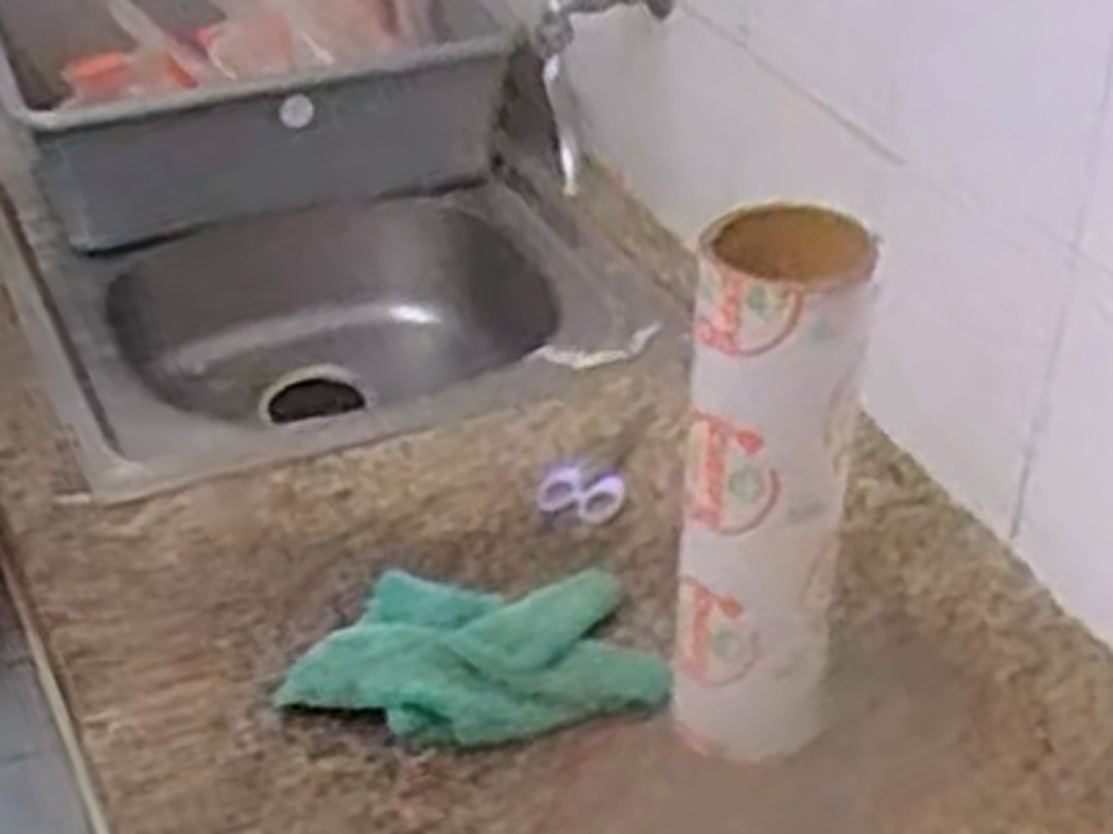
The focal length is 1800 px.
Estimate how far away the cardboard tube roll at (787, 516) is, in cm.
98.8
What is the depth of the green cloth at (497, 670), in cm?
111.9
